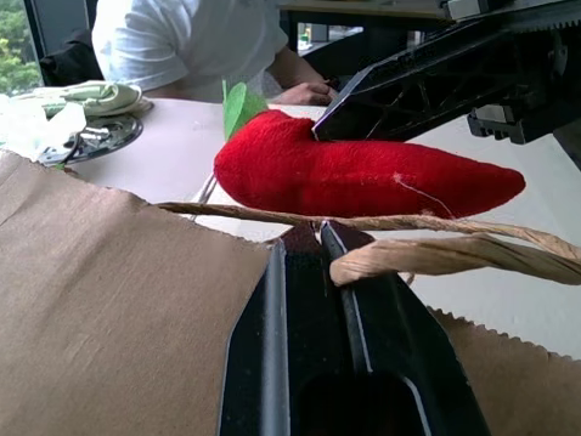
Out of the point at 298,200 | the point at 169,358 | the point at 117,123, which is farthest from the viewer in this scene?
the point at 117,123

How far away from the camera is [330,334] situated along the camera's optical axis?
0.207ft

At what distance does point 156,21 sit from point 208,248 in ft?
2.84

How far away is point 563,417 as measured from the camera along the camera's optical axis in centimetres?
8.8

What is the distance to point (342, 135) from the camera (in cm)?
15.5

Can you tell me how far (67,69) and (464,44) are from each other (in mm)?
918

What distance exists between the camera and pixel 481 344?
0.09 metres

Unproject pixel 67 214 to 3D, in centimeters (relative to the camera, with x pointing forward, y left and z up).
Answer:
(12.1, 5.7, 0.1)

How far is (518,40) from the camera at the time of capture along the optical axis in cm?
15.0

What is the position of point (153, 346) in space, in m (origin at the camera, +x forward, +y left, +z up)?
(0.098, 0.028, -0.027)

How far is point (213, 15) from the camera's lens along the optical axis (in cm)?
94.3

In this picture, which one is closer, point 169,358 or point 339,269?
point 339,269

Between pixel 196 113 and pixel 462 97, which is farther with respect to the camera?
pixel 196 113

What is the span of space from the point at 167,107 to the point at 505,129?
0.65 m

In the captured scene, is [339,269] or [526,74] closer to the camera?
[339,269]

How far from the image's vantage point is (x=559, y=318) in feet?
0.97

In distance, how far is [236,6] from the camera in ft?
3.17

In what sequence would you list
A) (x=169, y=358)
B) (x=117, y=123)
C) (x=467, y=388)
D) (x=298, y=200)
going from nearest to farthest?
(x=467, y=388), (x=169, y=358), (x=298, y=200), (x=117, y=123)

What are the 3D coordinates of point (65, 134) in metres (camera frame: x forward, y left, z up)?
(0.559, 0.264, 0.098)

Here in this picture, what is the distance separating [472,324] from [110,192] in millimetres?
92

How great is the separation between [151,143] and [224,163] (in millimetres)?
487

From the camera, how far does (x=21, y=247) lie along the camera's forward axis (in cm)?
11.7

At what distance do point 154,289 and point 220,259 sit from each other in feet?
0.05
